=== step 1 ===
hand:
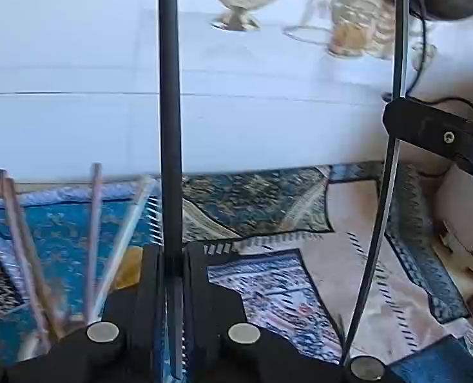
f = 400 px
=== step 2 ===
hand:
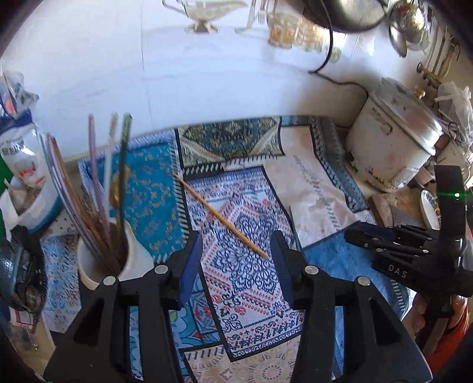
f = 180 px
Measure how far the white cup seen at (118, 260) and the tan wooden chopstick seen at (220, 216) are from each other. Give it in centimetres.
17.8
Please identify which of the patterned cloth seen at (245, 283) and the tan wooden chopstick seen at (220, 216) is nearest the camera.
patterned cloth
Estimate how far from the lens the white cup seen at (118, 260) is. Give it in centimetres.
18.5
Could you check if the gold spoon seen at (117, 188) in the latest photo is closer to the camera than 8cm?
No.
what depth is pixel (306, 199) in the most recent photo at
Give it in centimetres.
35.3
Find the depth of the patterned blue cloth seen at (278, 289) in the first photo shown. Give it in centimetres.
47.1
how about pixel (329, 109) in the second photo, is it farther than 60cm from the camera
No.
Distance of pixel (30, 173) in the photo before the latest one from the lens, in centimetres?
42.6
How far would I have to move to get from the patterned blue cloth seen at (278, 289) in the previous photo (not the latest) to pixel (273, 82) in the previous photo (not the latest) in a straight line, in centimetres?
24.5
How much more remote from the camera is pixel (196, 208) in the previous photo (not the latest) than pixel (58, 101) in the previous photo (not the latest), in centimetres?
14.7
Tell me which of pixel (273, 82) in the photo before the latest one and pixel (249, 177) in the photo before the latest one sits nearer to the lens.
pixel (273, 82) in the photo before the latest one
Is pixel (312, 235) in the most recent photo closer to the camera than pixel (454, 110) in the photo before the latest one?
Yes.
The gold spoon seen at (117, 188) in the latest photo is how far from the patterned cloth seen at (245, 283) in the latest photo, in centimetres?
21.8
